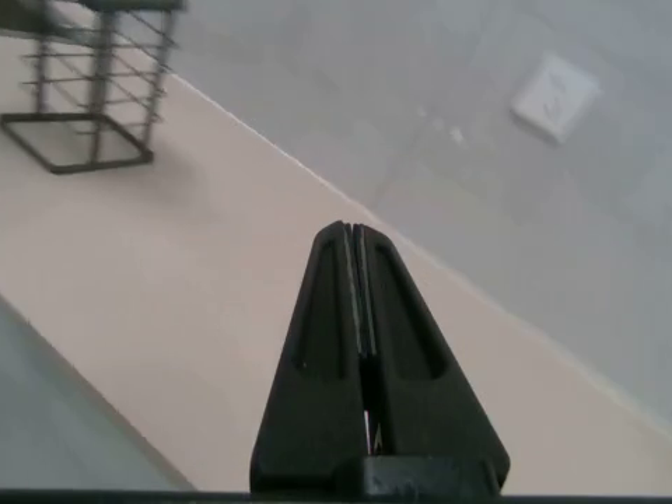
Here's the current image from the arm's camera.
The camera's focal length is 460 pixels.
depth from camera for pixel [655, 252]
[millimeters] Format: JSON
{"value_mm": 671}
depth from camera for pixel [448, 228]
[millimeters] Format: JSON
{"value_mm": 797}
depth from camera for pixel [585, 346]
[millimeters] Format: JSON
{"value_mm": 758}
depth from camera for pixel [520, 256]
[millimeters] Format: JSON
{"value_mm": 759}
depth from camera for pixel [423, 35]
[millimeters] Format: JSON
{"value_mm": 717}
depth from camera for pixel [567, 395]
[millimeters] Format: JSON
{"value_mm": 649}
